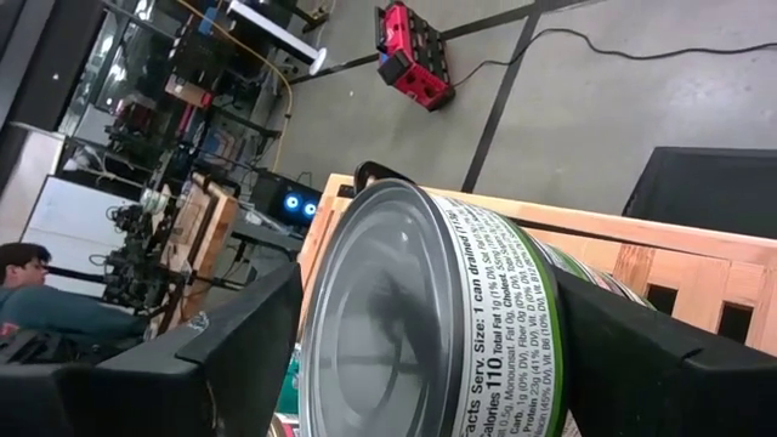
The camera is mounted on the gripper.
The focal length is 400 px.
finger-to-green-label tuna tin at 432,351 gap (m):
0.032
